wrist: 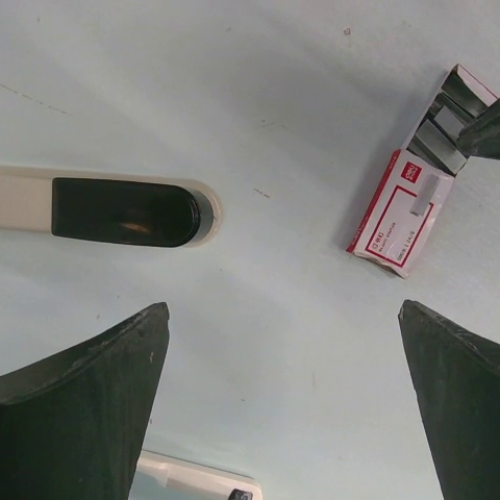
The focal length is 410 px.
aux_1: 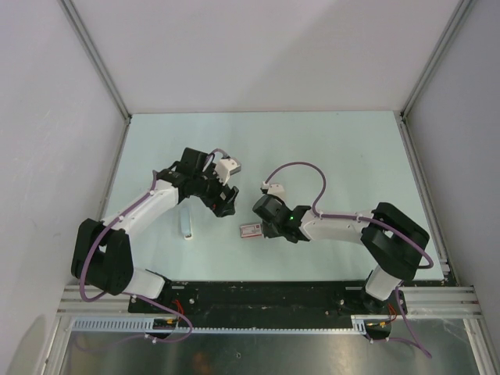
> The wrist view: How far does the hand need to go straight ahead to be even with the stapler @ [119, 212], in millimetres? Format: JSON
{"estimate_mm": 41}
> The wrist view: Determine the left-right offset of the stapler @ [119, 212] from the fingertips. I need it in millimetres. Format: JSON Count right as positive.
{"right_mm": -69}
